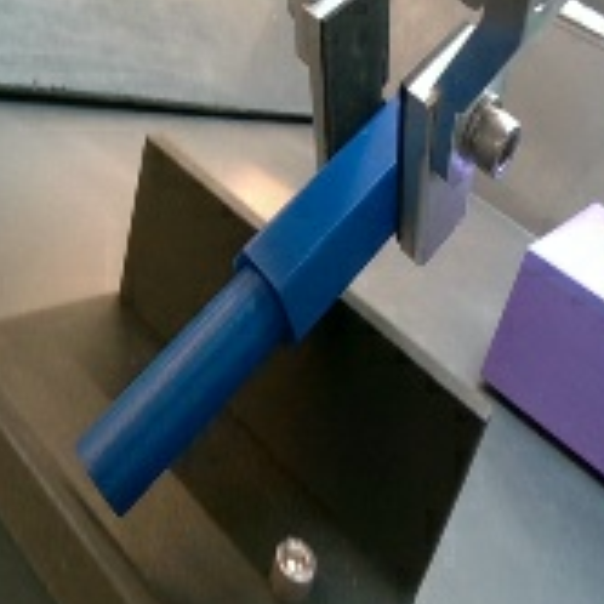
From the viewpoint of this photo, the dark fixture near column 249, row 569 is 13.1 centimetres away.
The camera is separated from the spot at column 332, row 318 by 14.5 centimetres.
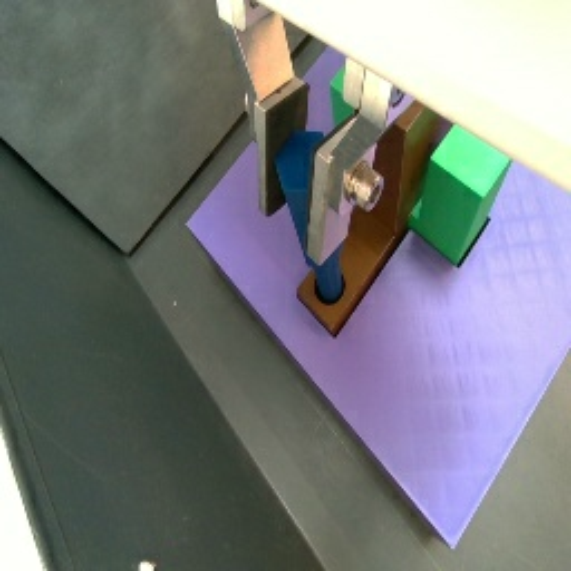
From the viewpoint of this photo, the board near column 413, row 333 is 20.6 centimetres away.
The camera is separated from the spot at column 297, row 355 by 21.8 centimetres.
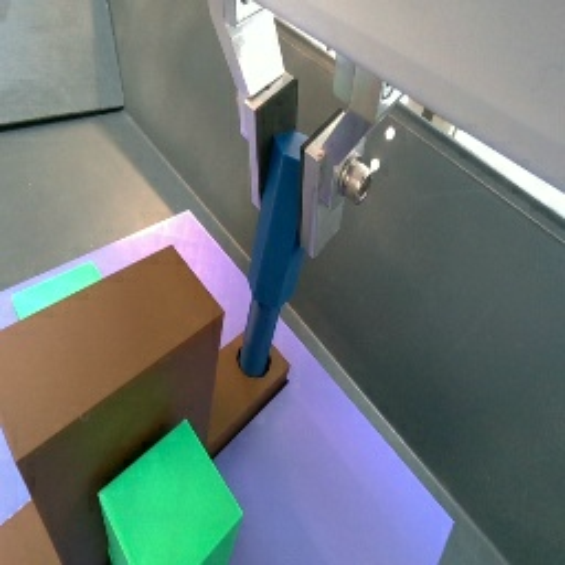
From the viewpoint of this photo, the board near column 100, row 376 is 9.0 centimetres away.
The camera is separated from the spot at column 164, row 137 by 39.8 centimetres.
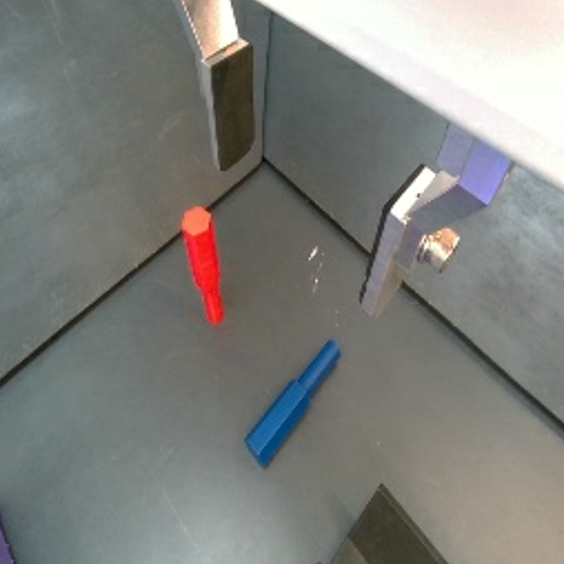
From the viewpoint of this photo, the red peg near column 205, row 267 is 27.8 centimetres away.
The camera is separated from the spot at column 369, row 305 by 13.5 centimetres.
